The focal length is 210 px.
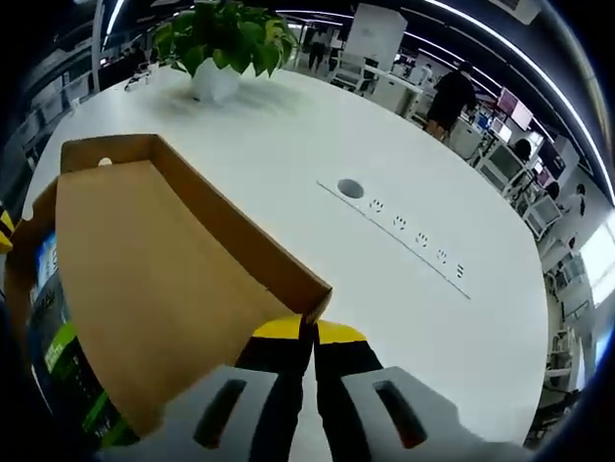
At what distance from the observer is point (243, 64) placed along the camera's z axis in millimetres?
345

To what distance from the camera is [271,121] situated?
0.384m

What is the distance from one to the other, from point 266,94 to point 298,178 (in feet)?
1.318

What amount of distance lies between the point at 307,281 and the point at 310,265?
0.058 meters

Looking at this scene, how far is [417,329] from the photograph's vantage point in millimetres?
183

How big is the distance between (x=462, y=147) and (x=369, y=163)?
250.7 centimetres

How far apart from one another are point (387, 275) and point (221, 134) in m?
0.352

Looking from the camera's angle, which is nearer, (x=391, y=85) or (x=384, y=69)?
(x=391, y=85)

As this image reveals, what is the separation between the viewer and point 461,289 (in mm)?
226

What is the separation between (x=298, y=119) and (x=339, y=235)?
310 mm

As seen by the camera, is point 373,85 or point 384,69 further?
point 384,69

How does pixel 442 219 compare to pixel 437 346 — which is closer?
pixel 437 346

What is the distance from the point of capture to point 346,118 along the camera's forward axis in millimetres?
475

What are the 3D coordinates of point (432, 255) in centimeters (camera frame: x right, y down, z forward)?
(17.6, 3.6, 25.1)

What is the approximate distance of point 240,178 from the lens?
0.865ft

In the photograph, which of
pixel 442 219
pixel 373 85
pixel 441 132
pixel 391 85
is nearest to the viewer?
pixel 442 219

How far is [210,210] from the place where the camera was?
184mm

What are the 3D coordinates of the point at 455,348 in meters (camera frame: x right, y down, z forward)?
(0.179, 0.144, 0.171)

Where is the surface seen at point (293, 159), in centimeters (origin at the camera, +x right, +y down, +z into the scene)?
(-2.2, -11.4, 31.3)

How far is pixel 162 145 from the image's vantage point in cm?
20.8

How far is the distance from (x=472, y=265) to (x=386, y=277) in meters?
0.191

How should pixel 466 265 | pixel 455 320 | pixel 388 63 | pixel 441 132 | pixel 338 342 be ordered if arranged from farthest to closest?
pixel 388 63
pixel 441 132
pixel 466 265
pixel 455 320
pixel 338 342

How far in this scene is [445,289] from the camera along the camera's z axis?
0.221m
